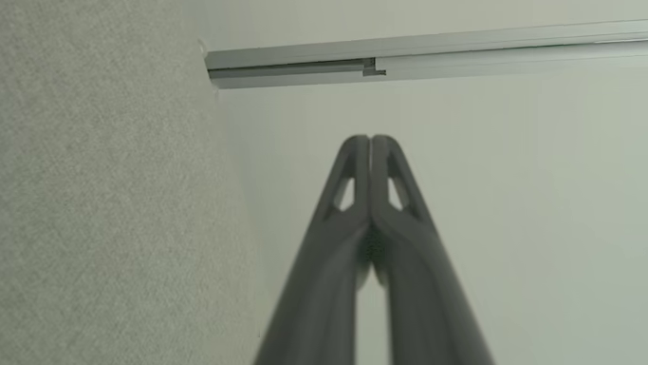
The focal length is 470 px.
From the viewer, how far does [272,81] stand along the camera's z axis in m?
0.693

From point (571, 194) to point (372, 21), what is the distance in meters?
0.434

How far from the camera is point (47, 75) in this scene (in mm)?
212

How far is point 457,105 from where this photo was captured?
2.214ft

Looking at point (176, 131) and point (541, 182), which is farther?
point (541, 182)

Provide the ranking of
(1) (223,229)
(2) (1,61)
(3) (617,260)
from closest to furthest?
(2) (1,61) < (1) (223,229) < (3) (617,260)

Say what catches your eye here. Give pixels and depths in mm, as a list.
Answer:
- rail (581, 42): 589 mm

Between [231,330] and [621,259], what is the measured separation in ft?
2.315

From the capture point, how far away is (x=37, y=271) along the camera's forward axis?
208mm

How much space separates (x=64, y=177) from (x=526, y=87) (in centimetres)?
60.4

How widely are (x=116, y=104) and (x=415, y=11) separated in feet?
1.494

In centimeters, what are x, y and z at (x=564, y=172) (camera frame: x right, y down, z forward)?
(38.5, -1.4, 71.2)

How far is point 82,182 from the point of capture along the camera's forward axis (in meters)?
0.233

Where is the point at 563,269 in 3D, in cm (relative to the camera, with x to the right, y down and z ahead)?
(42.9, 15.8, 81.6)

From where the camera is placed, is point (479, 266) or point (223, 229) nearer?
point (223, 229)

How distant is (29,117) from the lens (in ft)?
0.666

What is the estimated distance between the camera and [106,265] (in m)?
0.249

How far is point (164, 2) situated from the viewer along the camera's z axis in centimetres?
31.6
